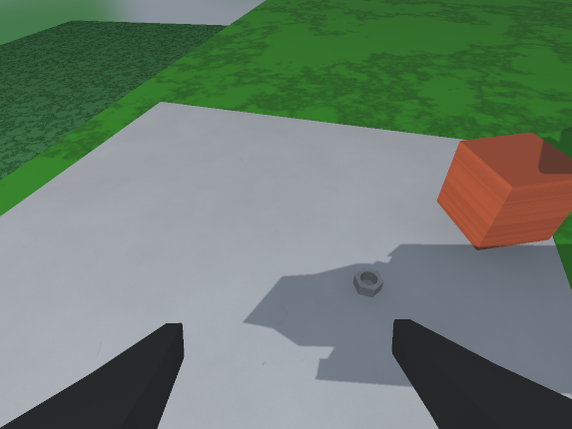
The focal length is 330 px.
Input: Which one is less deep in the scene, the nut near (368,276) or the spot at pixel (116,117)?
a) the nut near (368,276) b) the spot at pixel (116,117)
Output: a
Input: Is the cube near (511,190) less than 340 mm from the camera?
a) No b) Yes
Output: b
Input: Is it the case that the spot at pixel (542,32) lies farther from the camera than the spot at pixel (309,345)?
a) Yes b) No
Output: a
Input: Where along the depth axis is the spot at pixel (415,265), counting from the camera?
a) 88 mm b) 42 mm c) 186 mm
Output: c
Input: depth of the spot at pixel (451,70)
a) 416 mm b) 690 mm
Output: a
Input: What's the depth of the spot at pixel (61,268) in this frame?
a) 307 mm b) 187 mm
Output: b
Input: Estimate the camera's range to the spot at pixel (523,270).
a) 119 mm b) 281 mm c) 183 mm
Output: c
